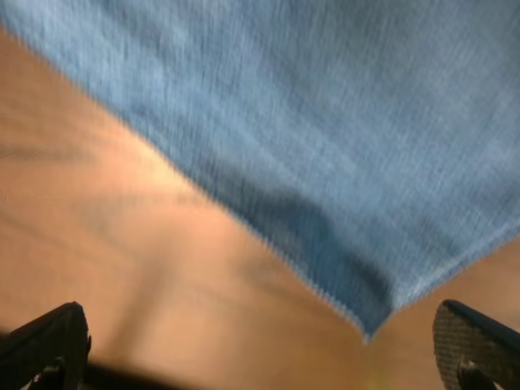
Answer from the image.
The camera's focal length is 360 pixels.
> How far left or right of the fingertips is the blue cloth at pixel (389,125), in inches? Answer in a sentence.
To line the gripper up with the blue cloth at pixel (389,125), it needs to move 2.2 in right.
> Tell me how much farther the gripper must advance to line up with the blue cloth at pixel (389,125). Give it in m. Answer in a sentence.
The blue cloth at pixel (389,125) lies ahead of the gripper tips, along the gripper axis, by 0.075 m.
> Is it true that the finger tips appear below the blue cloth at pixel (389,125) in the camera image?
Yes.
